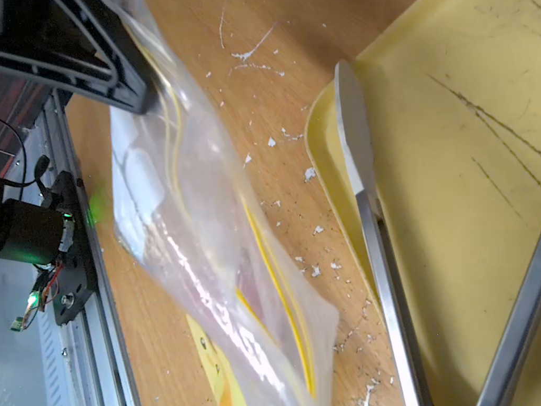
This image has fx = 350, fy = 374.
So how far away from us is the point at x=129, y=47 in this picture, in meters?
Approximately 0.157 m.

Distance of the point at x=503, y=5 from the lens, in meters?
Estimated at 0.190 m.

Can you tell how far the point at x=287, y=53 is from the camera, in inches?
Around 11.8 in.

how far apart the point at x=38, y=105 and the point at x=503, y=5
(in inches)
28.5 in

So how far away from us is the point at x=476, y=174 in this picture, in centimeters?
The camera is 17.2 cm from the point at x=476, y=174.

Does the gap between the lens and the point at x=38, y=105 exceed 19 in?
Yep

